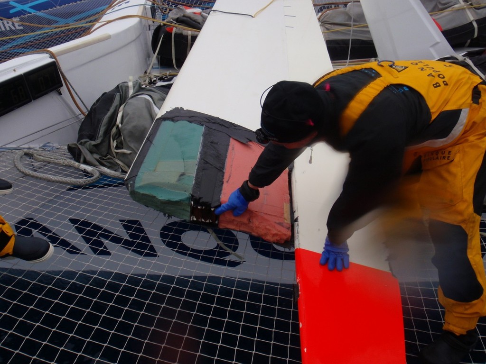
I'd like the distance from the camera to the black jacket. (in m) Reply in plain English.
About 1.86 m from the camera.
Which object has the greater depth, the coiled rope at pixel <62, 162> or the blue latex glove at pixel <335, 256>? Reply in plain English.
It would be the coiled rope.
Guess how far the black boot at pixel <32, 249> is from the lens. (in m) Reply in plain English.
Close to 2.33 m.
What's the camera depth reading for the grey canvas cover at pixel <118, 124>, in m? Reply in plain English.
Close to 3.22 m.
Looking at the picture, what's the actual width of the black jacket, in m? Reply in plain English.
It measures about 0.51 m.
